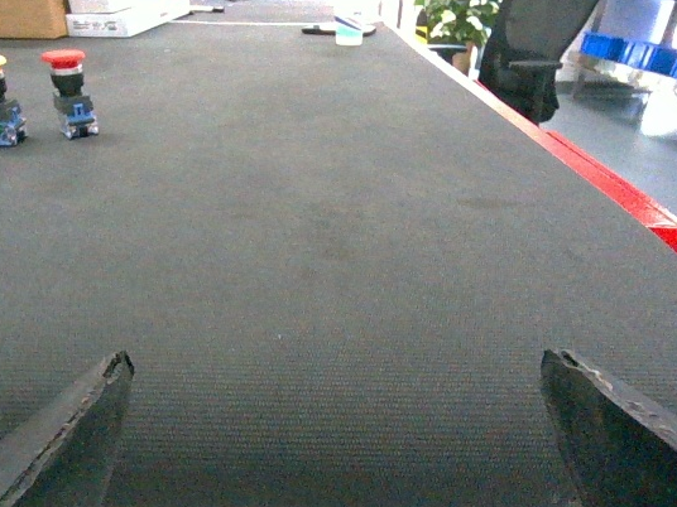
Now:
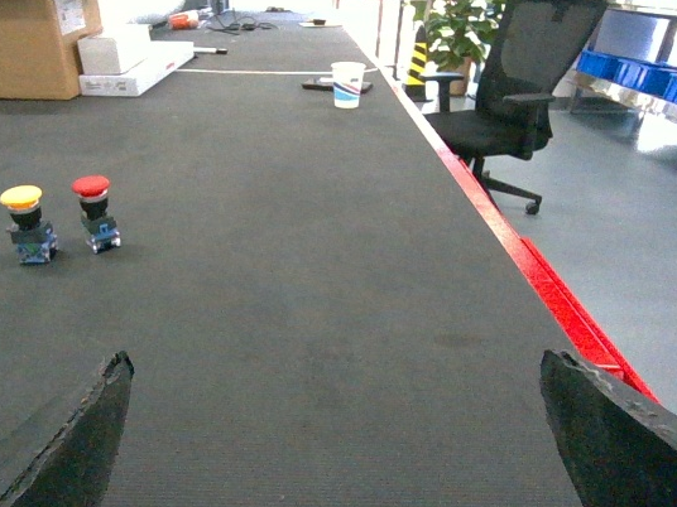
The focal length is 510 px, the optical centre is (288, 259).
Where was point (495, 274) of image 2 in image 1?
[522, 157]
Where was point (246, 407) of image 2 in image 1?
[237, 256]
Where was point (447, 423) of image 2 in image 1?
[481, 270]
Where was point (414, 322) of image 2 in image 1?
[434, 191]
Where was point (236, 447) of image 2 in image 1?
[223, 290]
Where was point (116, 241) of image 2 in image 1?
[94, 129]
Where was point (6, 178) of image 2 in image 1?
out of view
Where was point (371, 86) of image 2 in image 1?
[375, 31]
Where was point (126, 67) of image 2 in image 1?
[116, 8]
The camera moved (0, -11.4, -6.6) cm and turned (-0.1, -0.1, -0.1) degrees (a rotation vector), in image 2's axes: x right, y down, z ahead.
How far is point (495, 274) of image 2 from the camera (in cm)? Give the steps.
Match in image 1: (522, 157)
Lens distortion: small
Without the rotation = (522, 157) rotated by (0.1, 0.1, 0.1) degrees = (523, 156)
Disparity in y = 156 - 274 = -118 px
Pixels from centre = 156 - 259 = -103 px
Depth = (focal length * move down - pixels from centre * move ahead) / disparity = (510 * (-11.4) - (-103) * (-6.6)) / (-118) = (-5814 - 679.8) / (-118) = -6493.8 / (-118) = 55.0 cm
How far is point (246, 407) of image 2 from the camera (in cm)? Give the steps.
Match in image 1: (237, 256)
Lens distortion: small
Without the rotation = (237, 256) rotated by (0.1, 0.1, 0.1) degrees = (238, 255)
Disparity in y = 255 - 407 = -152 px
Pixels from centre = 255 - 259 = -4 px
Depth = (focal length * move down - pixels from centre * move ahead) / disparity = (510 * (-11.4) - (-4) * (-6.6)) / (-152) = (-5814 - 26.4) / (-152) = -5840.4 / (-152) = 38.4 cm
